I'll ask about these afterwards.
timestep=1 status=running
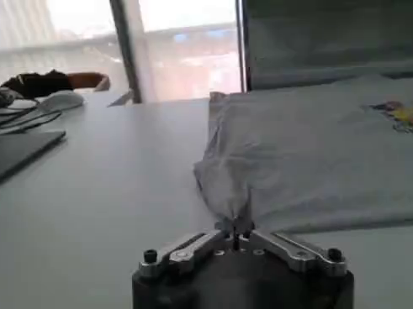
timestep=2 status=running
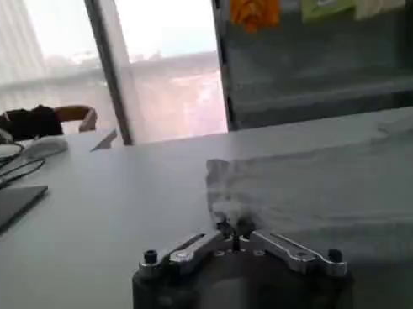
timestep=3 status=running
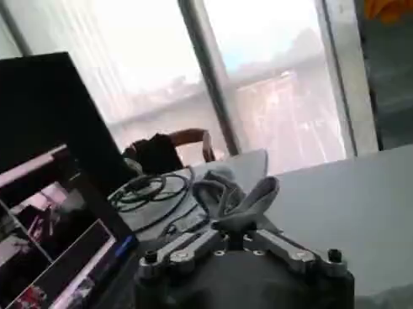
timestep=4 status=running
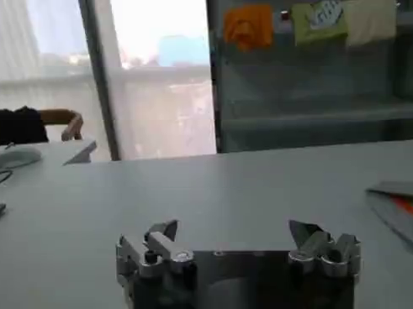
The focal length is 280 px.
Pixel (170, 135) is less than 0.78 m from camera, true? no
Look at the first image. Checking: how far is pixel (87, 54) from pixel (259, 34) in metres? ~1.2 m
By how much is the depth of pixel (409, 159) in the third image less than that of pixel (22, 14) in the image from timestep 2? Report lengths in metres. 1.2 m
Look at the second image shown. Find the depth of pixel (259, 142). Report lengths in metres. ~0.6 m
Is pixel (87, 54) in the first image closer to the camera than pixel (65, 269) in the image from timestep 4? no
